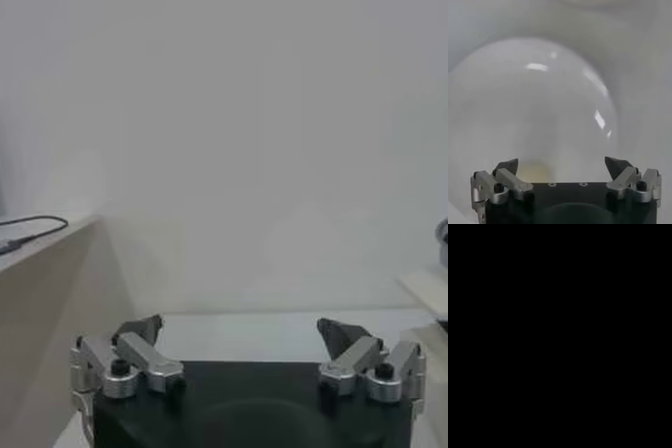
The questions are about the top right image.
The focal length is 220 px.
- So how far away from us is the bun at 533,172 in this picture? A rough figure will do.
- Approximately 37 centimeters.
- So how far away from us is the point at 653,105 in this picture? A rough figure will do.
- Approximately 45 centimeters.
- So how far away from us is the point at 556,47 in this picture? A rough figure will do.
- Approximately 35 centimeters.
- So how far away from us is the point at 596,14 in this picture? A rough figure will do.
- Approximately 40 centimeters.
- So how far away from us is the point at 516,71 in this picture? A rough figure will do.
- Approximately 35 centimeters.
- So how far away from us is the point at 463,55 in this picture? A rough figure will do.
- Approximately 34 centimeters.
